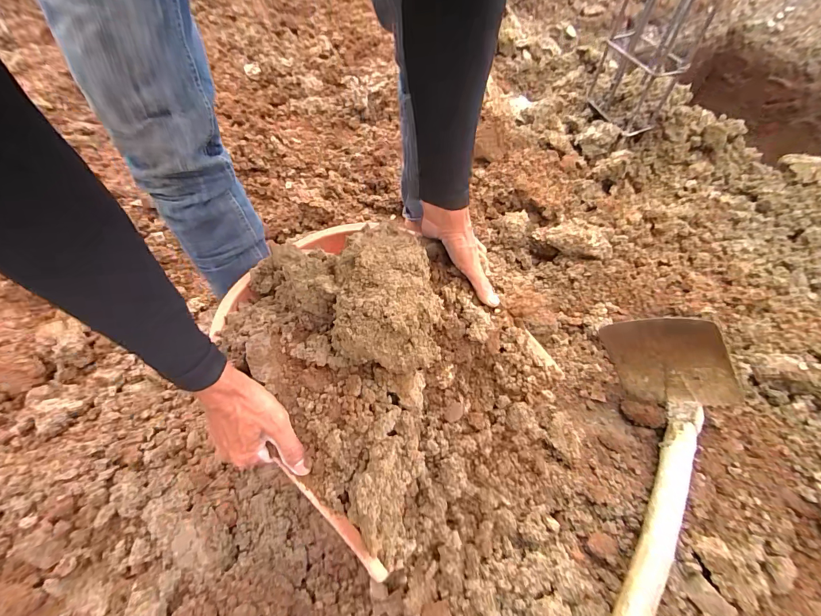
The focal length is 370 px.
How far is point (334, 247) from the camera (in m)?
0.38
